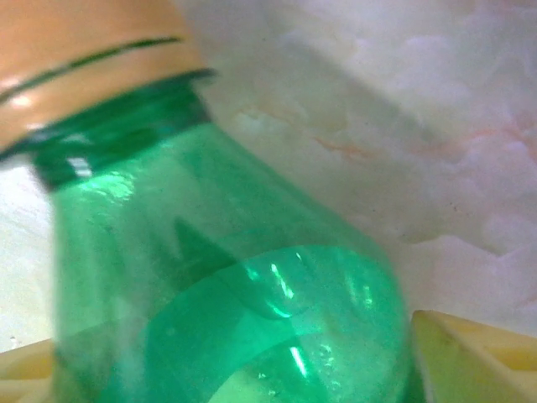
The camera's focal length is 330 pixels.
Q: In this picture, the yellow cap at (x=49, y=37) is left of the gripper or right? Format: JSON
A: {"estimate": "left"}
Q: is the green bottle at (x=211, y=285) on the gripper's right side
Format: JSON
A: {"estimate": false}
